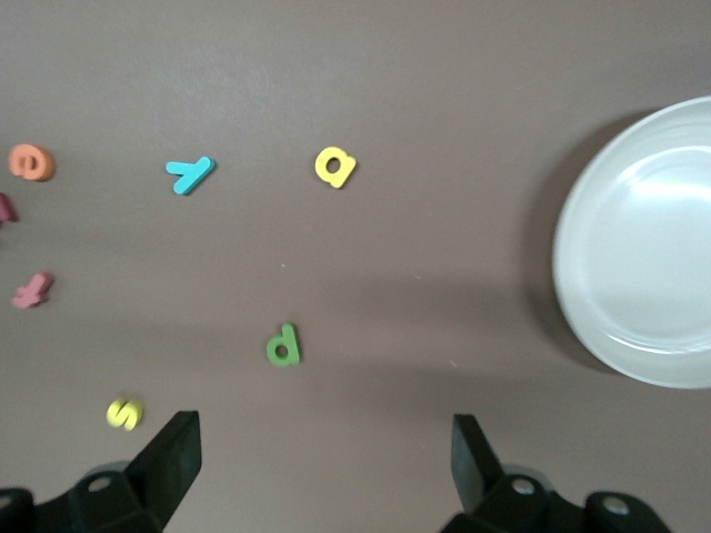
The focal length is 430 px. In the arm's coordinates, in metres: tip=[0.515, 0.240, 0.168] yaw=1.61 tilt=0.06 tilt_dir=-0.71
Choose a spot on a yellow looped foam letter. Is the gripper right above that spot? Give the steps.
Yellow looped foam letter: at (337, 178)
Spot straight below the gripper: (351, 310)
Gap right in the image ≈ -0.009 m
Gap up in the image ≈ 0.099 m
Image right, in the arm's axes = (cos(yaw), sin(yaw)) = (cos(1.61), sin(1.61)) = (-0.039, 0.999)
Image up, in the arm's axes = (-sin(yaw), cos(yaw)) = (-0.999, -0.039)
Move = gap right × image right + gap up × image up = -0.009 × (-0.039, 0.999) + 0.099 × (-0.999, -0.039) = (-0.099, -0.013) m
Goal = tip + move = (0.515, 0.240) + (-0.099, -0.013) = (0.416, 0.227) m
Distance to move = √((-0.099)² + (-0.013)²) = 0.100 m
Lined up (within 0.02 m)? 0.100 ≥ 0.02, so no
